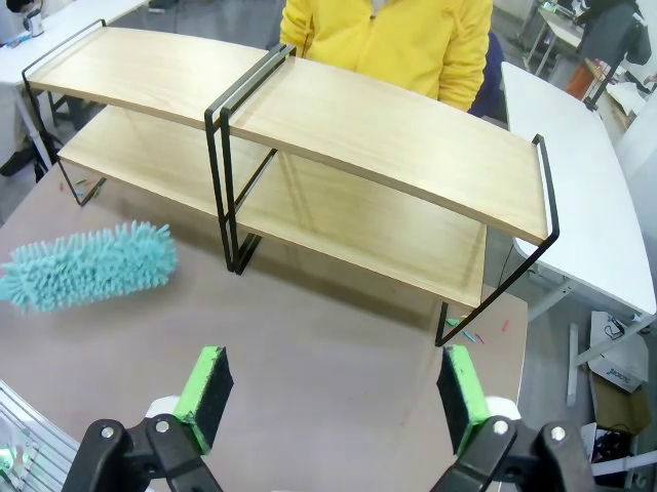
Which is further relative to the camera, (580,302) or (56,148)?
(580,302)

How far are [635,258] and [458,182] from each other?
93.7 cm

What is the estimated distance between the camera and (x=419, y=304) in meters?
0.690

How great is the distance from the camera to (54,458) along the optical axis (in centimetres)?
42.9

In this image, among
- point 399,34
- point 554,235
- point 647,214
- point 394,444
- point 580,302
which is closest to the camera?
point 554,235

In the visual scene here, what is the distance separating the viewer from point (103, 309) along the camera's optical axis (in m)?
0.591

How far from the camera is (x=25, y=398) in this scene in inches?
18.42

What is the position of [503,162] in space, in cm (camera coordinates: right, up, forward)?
(22.6, 11.8, 43.2)

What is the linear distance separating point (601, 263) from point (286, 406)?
881 mm

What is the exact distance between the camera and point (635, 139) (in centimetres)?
117.2

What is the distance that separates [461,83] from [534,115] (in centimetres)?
75.0

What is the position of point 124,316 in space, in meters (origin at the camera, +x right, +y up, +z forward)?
(-0.368, -0.113, 0.592)

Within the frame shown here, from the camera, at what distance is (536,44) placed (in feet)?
10.482

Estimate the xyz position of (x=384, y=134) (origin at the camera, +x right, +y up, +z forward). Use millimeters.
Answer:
(65, 140, 417)

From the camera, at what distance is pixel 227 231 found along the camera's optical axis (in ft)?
1.830

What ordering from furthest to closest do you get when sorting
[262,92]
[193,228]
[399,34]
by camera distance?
[193,228] > [399,34] > [262,92]

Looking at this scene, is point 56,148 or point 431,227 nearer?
point 431,227

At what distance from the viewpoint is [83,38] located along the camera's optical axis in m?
0.494

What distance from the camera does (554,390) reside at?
142.7 cm

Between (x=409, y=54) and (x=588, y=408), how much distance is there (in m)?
1.794

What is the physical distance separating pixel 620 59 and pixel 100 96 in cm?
200.7

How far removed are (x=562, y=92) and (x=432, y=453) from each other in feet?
5.419

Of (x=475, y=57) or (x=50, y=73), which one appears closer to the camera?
(x=50, y=73)
